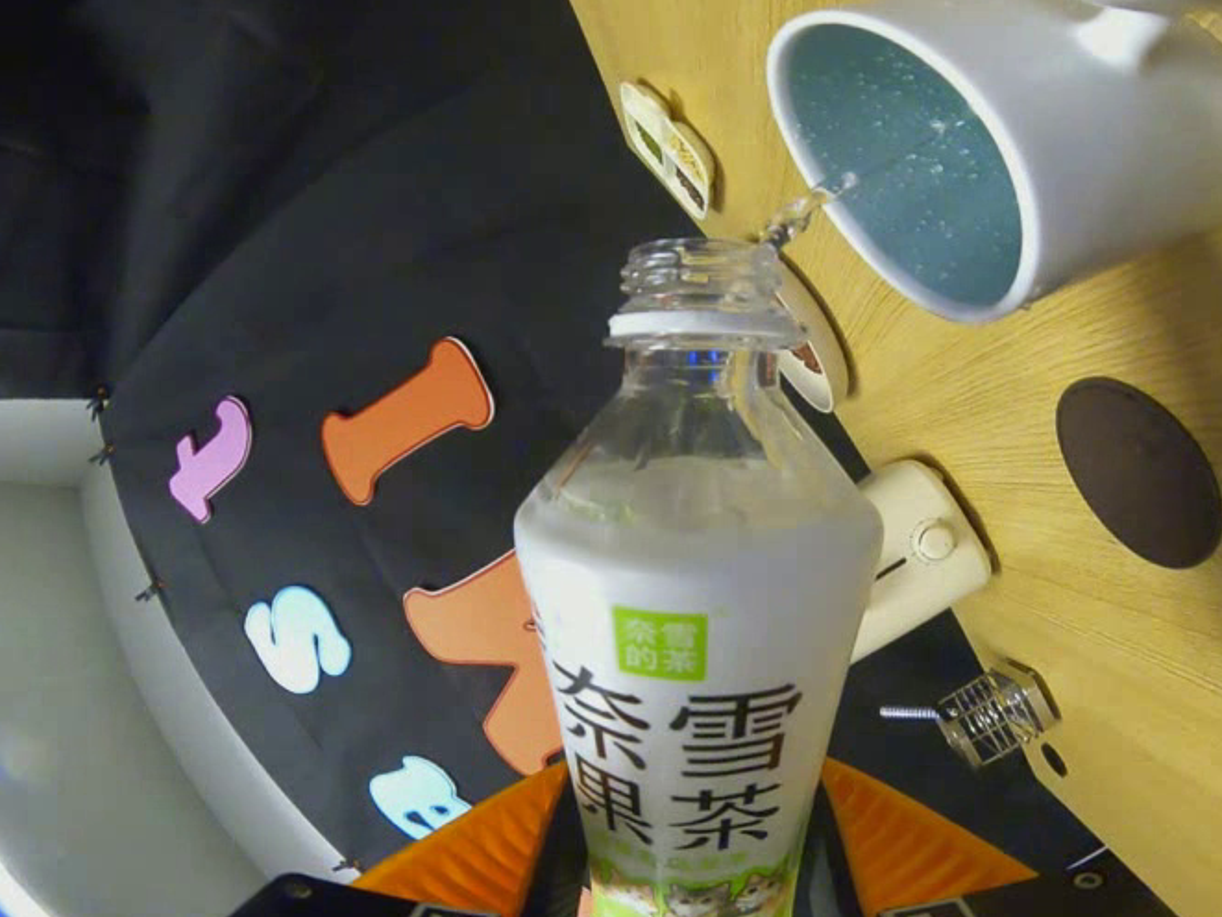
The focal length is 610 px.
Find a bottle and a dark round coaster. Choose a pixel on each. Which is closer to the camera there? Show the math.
Bottle: pixel (699, 527), depth ≈ 7.9 cm
Dark round coaster: pixel (1134, 459), depth ≈ 19.9 cm
Comparison: 7.9 < 19.9
Answer: bottle
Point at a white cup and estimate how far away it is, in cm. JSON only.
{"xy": [1036, 111], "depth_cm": 5.4}
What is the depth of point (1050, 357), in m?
0.219
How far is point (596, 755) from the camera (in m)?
0.095
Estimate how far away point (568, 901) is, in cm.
9.6
